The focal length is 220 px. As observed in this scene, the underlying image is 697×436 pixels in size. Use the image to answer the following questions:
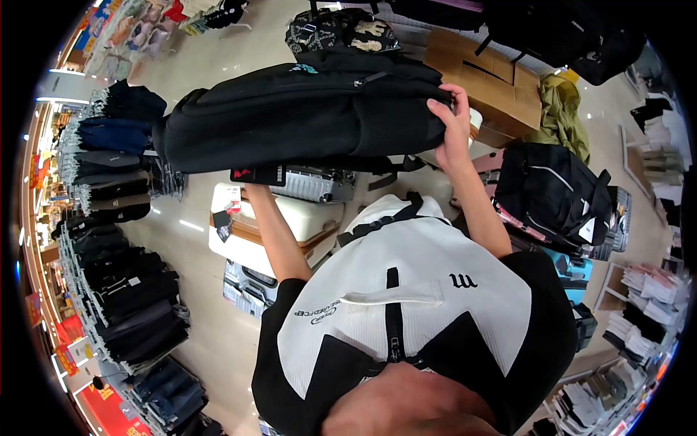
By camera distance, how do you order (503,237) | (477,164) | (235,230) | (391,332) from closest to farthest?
(391,332), (503,237), (235,230), (477,164)

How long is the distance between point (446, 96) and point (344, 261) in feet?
1.044

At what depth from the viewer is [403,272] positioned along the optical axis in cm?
27.9

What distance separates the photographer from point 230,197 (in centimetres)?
81.5

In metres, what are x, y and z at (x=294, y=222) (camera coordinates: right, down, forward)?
(-0.222, -0.003, 0.764)

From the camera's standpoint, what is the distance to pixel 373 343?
0.632ft

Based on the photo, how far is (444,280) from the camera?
243 mm

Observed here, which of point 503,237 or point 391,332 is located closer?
point 391,332

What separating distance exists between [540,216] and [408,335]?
0.659 metres

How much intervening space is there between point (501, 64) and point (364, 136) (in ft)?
3.869

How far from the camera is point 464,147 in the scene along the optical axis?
0.953ft

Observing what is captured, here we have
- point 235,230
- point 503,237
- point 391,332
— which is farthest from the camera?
point 235,230

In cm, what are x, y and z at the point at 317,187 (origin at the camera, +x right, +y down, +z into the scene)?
(-15.9, -14.1, 87.4)

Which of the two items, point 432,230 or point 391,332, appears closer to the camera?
point 391,332

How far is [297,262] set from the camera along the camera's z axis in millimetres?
410

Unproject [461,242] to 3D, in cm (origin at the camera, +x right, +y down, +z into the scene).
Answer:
(17.2, 3.1, 34.0)

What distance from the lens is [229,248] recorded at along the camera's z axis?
2.875ft

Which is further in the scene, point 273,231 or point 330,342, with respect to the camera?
point 273,231

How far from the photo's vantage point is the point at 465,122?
0.287 m

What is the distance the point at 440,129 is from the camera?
289 millimetres

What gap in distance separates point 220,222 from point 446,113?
93.8cm

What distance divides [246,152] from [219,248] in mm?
825

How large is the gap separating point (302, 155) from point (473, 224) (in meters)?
0.301
